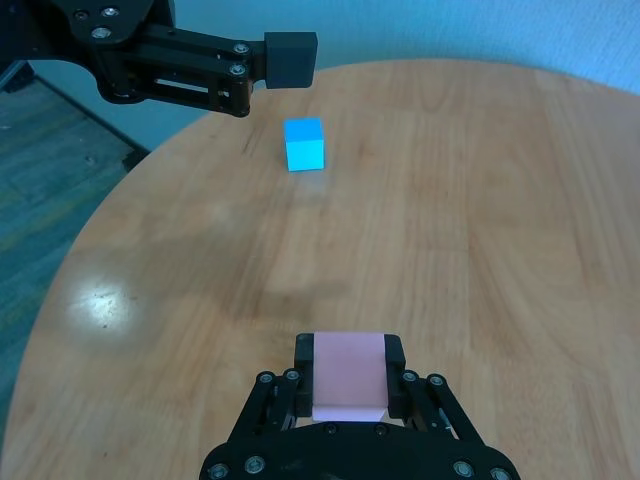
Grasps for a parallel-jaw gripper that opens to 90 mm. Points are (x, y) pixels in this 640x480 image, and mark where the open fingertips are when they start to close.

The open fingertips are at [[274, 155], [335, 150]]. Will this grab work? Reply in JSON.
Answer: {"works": true}

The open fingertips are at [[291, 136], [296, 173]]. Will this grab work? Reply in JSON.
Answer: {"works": true}

